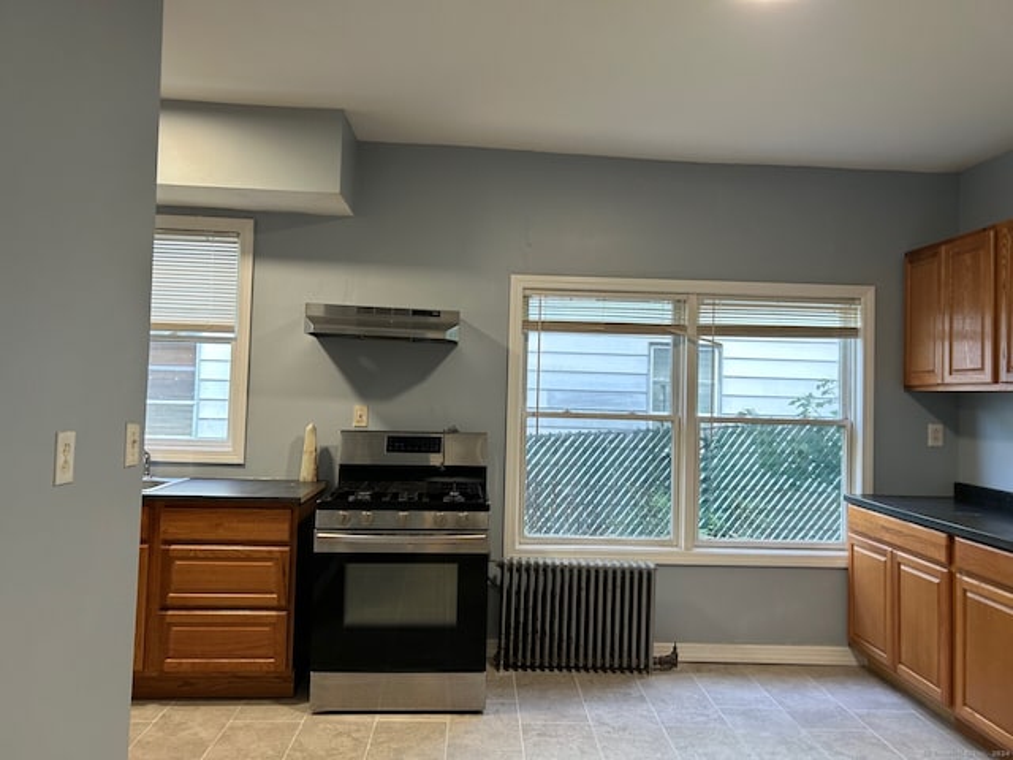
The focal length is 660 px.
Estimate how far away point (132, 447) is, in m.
1.766
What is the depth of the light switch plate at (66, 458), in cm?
143.8
